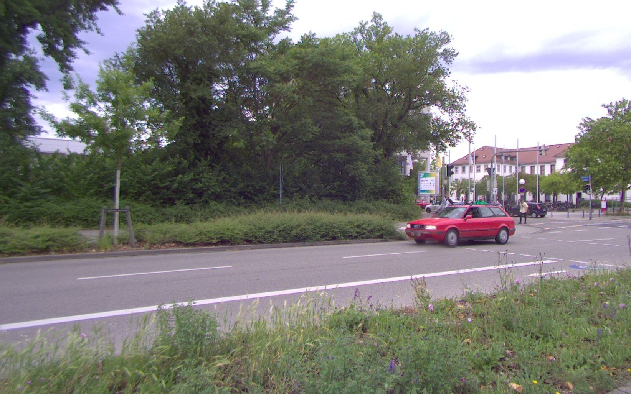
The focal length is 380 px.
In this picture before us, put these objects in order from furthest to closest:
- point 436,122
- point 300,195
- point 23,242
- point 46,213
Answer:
1. point 436,122
2. point 300,195
3. point 46,213
4. point 23,242

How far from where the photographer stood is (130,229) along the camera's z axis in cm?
1137

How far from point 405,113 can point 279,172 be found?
15.2 m

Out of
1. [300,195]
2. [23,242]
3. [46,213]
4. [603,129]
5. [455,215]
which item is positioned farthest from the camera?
[603,129]

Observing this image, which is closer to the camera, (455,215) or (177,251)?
(177,251)

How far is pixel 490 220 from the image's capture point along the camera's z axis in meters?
13.4

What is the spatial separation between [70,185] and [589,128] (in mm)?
46262

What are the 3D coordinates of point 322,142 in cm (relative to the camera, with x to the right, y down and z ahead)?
(43, -324, 2318)

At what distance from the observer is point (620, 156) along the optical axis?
120 feet

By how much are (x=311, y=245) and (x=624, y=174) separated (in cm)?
3962

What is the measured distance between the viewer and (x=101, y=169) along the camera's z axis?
16.9 meters

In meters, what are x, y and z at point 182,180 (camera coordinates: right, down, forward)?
(-6.27, -0.75, 18.19)

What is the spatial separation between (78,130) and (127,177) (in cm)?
746

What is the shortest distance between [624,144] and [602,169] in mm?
4747

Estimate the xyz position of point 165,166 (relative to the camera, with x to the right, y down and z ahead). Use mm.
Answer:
(-6723, -1321, 17396)

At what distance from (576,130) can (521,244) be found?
1441 inches

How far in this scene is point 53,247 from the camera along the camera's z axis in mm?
10269

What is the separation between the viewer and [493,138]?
4925 centimetres

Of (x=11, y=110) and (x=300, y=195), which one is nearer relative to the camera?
(x=300, y=195)

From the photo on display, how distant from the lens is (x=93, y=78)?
10502 mm

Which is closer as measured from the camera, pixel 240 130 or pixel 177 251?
pixel 177 251

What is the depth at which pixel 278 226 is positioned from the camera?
42.1ft

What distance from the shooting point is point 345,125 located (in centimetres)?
2513
